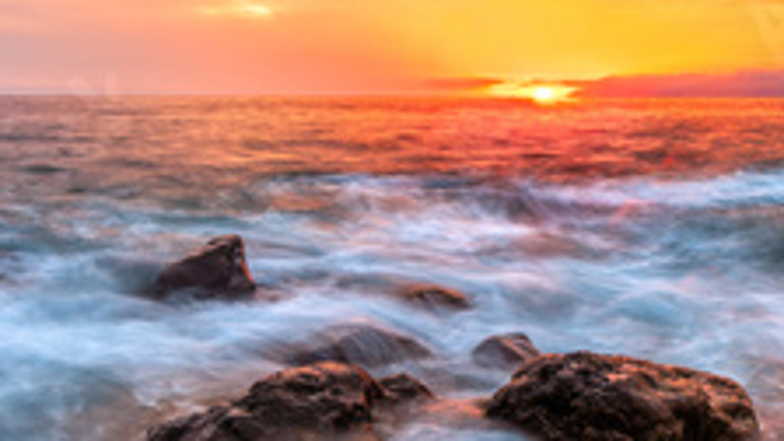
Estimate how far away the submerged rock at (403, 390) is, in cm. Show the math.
Endpoints: (385, 397), (432, 391)
Real span ≈ 31.5 cm
Apparent span = √((432 - 385)² + (397 - 391)²) = 47 px
Focal length ≈ 870 px
Depth = focal length × real span / apparent span = 870 × 31.5 / 47 = 583.1 cm
